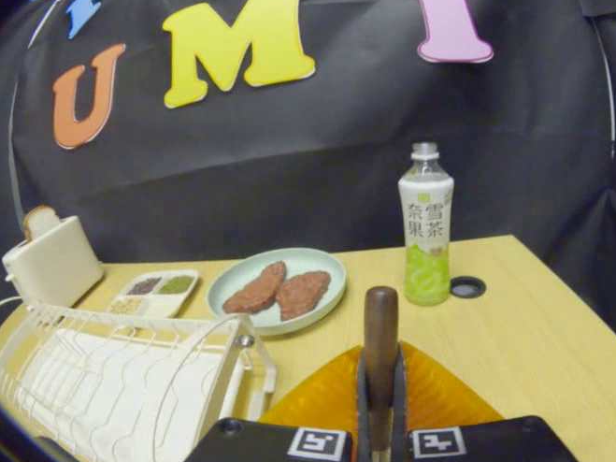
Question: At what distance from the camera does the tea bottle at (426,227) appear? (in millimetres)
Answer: Maybe 289 millimetres.

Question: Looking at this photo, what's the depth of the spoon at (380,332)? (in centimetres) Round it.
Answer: 12 centimetres or so.

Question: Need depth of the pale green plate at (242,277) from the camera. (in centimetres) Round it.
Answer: The camera is 48 centimetres from the pale green plate at (242,277).

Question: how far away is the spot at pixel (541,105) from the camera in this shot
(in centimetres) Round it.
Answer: The camera is 44 centimetres from the spot at pixel (541,105).

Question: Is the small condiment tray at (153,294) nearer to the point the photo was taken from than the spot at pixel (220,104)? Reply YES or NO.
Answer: YES

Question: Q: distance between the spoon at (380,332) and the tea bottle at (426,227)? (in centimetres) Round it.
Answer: Best guess: 20 centimetres.

